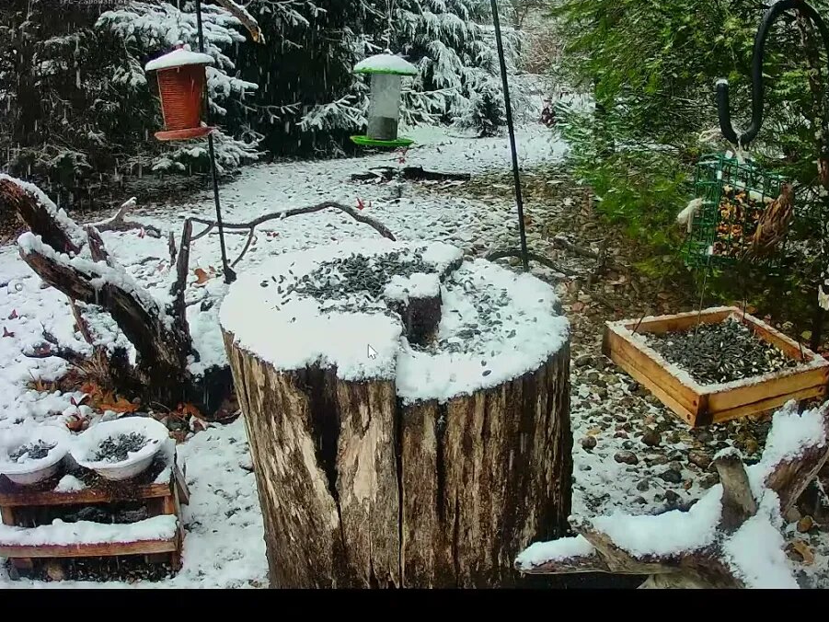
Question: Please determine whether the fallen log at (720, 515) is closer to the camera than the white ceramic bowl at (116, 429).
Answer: yes

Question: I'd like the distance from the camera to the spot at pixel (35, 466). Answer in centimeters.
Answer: ~146.4 centimeters

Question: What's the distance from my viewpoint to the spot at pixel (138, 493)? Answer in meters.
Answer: ~1.493 meters

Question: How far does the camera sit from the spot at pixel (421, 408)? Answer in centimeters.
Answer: ~121.3 centimeters

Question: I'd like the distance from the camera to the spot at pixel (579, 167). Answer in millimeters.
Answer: ~1831 millimeters

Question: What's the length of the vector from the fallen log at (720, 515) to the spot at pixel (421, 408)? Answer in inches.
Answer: ~21.2 inches

